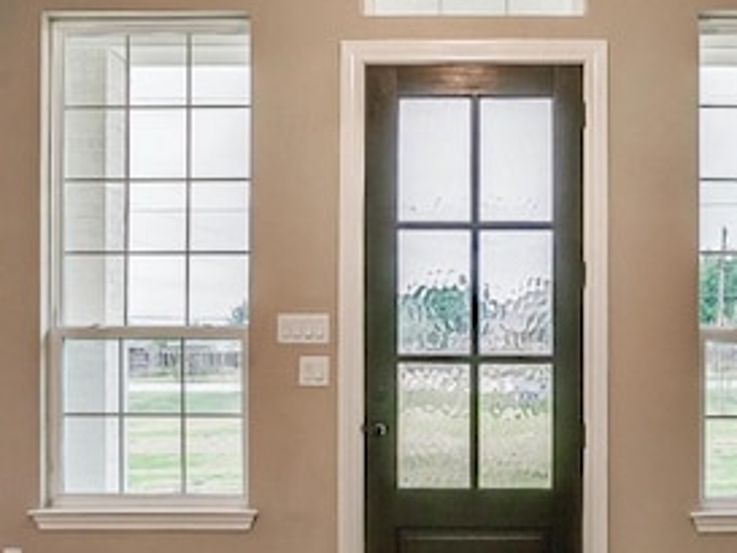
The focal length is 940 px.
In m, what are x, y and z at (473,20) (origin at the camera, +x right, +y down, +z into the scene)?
(0.44, -1.04, 3.92)

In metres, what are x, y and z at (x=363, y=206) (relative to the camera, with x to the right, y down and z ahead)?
(-0.01, -0.28, 3.91)

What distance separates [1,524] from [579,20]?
3.17 meters

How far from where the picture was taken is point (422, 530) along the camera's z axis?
3822 millimetres

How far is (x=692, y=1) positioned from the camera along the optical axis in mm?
3829

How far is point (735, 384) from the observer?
3768 mm

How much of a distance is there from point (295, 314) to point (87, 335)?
924 millimetres

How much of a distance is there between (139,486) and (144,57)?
183 centimetres

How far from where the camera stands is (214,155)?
4146 millimetres

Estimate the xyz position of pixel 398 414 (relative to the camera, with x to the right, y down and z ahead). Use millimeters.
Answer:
(129, 577, 3882)

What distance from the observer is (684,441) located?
3.67 metres

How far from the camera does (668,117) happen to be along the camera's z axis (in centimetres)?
379

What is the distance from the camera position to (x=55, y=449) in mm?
4100

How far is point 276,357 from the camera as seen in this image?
390 centimetres

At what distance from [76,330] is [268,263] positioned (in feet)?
2.91

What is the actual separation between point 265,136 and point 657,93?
1.61 m

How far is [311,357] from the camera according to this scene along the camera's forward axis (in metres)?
3.88

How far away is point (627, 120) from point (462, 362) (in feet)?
3.94
